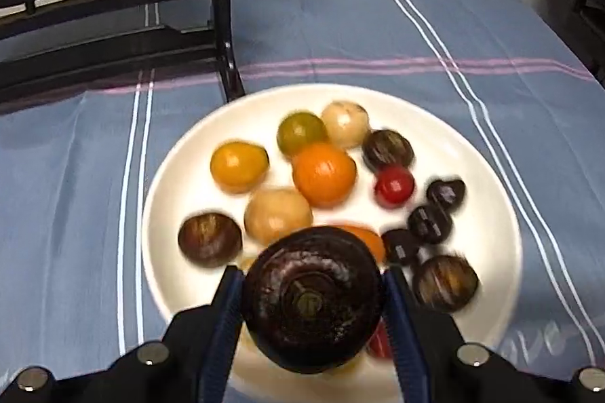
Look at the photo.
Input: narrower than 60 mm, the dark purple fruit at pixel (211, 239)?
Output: yes
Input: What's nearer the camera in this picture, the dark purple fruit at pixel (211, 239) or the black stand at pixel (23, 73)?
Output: the dark purple fruit
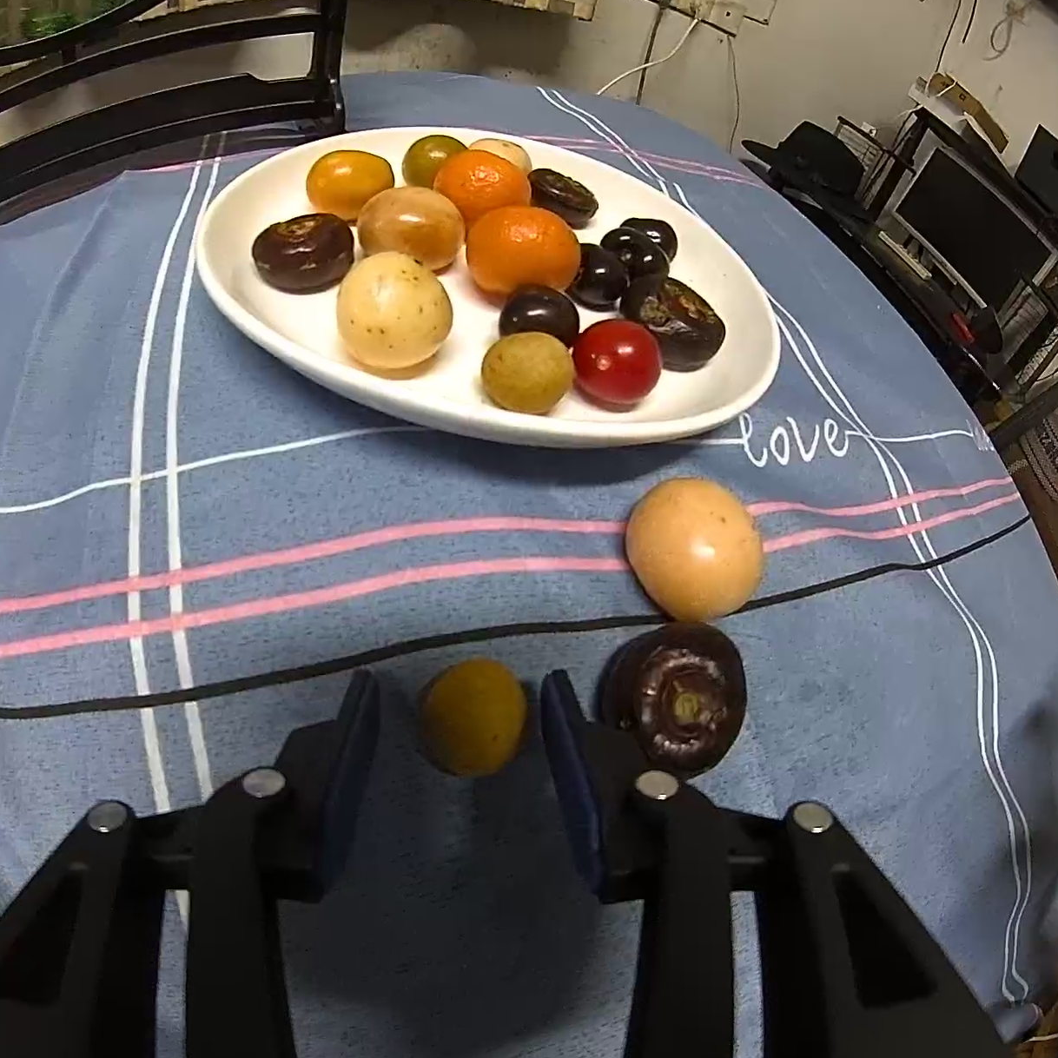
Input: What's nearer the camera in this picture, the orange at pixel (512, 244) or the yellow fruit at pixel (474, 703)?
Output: the yellow fruit
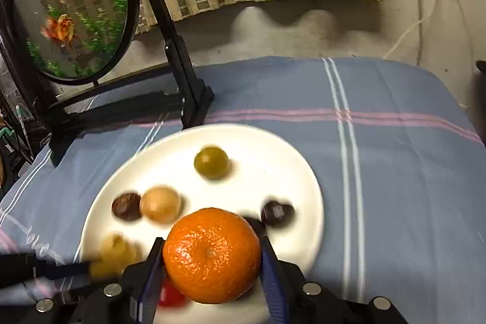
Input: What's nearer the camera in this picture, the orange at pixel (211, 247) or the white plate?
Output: the orange
